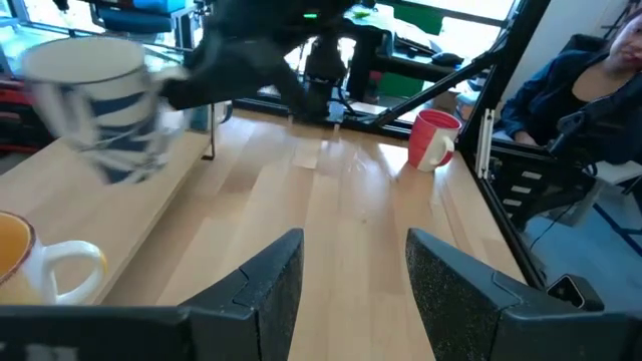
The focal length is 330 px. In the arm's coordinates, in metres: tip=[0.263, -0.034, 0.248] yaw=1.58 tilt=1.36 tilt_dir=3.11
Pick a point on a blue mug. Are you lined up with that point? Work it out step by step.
Blue mug: at (94, 88)
Where the gripper would land if it went straight down: below the picture
Offset right in the picture ≈ -0.164 m
Offset up in the picture ≈ 0.134 m
Picture right, in the arm's axes = (cos(yaw), sin(yaw)) = (cos(1.58), sin(1.58)) = (-0.009, 1.000)
Picture up, in the arm's axes = (-sin(yaw), cos(yaw)) = (-1.000, -0.009)
Move = offset right × picture right + offset up × picture up = -0.164 × (-0.009, 1.000) + 0.134 × (-1.000, -0.009) = (-0.133, -0.165) m
Goal = tip + move = (0.263, -0.034) + (-0.133, -0.165) = (0.130, -0.199) m
Length of the move = √((-0.133)² + (-0.165)²) = 0.212 m
Lined up (within 0.02 m)? 0.212 ≥ 0.02, so no
